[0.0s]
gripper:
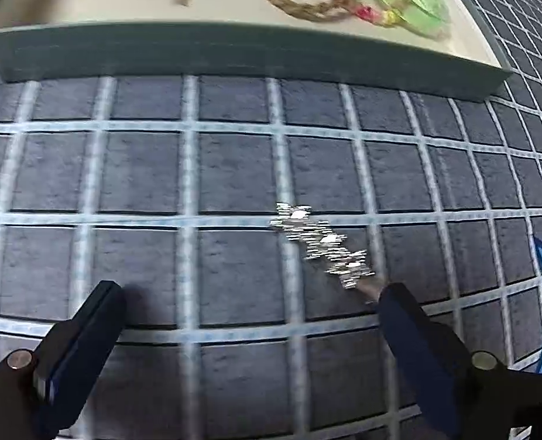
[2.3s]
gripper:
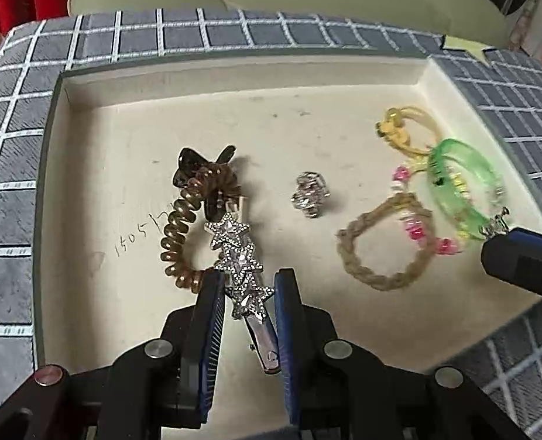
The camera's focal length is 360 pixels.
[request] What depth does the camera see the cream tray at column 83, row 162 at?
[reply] Approximately 18.9 centimeters.
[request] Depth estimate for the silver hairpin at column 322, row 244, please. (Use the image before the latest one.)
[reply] Depth: 14.1 centimeters.
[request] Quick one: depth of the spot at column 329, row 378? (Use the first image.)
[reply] About 12.7 centimeters.
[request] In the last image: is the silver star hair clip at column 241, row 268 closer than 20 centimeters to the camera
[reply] Yes.
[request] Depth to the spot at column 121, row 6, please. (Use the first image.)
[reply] 15.7 centimeters or so.
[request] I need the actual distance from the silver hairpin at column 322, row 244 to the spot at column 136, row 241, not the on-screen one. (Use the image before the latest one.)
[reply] About 7.1 centimeters, straight-line.
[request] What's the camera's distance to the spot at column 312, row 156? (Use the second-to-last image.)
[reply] The camera is 15.7 centimeters from the spot at column 312, row 156.
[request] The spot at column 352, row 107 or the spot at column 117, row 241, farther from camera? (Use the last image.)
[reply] The spot at column 352, row 107 is deeper.
